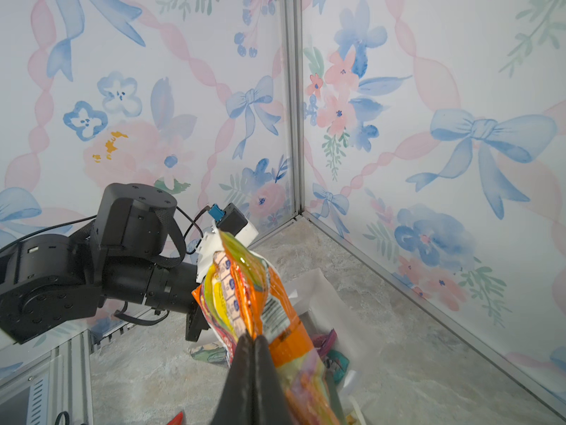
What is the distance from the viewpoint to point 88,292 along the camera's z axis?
0.666ft

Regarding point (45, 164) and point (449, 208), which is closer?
point (45, 164)

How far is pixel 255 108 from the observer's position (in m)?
0.607

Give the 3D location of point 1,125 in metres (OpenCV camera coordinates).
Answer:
(-0.435, -0.126, 0.314)

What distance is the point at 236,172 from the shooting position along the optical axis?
0.659 m

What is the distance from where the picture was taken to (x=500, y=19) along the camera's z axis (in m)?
0.343

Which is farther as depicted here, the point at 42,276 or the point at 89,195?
the point at 89,195

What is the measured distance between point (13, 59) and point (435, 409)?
2.818 feet

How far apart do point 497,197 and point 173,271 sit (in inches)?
19.76

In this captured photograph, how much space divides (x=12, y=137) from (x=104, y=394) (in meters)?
0.509

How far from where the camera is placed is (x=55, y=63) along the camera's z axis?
0.324 m

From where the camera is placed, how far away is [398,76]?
1.505ft

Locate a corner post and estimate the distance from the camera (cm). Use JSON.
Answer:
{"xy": [293, 110], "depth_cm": 66.6}

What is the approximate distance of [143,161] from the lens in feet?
1.558

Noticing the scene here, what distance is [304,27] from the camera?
556 millimetres

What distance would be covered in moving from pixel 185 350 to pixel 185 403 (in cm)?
9.8

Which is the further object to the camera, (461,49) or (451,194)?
(451,194)

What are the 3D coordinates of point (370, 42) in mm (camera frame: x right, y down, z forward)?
(158, -297, 469)
